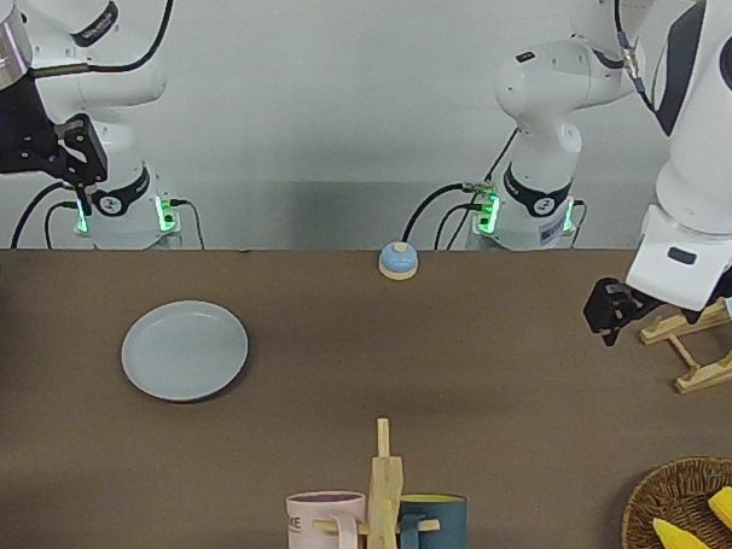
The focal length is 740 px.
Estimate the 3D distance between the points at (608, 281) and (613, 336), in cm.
8.2
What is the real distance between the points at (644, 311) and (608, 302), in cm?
4.6
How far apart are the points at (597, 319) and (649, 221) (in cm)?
14.9
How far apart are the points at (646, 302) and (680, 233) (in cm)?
12.7
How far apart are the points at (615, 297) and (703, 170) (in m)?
0.176
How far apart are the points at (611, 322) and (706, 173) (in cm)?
22.6
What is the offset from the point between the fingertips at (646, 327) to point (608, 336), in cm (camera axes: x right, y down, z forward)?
-4.9, 1.0, -2.1
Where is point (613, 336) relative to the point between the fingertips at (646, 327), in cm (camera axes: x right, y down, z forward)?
-4.6, 1.1, -2.7
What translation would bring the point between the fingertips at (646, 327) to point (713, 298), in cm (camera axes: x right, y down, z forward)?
4.6, -2.5, -4.9
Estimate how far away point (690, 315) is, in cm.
77.9
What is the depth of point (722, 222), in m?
0.572
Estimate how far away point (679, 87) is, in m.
0.557
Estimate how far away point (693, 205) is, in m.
0.572
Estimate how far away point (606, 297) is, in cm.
70.2
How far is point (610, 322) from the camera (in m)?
0.745
